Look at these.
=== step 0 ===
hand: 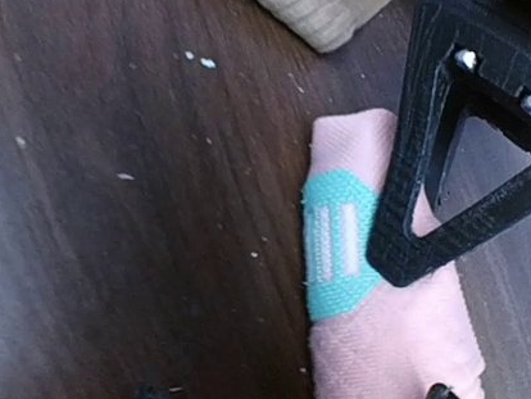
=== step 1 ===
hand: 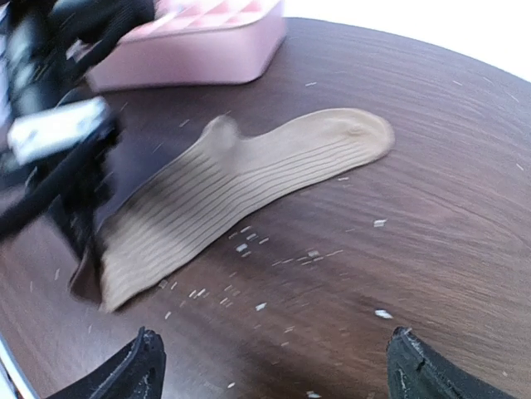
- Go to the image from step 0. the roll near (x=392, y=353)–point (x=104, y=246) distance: 8.6 cm
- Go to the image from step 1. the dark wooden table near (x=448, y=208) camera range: 19.8 cm
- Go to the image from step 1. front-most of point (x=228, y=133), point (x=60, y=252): point (x=60, y=252)
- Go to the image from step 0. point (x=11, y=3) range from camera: 11.8 cm
